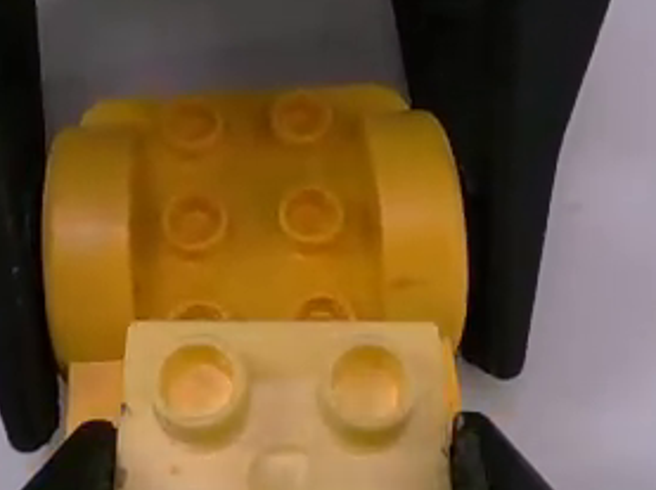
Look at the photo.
If I'm looking through this camera, how far away is the point at (505,204)? Answer in a sentence.
From where the picture was taken, the point at (505,204) is about 125 mm away.

If I'm looking through this camera, how far away is the pale yellow block @ (283,474)? Answer in a sentence.
From where the picture was taken, the pale yellow block @ (283,474) is about 90 mm away.

If I'm looking through this camera, how far away is the point at (145,287)? Answer in a sentence.
From where the picture was taken, the point at (145,287) is about 121 mm away.

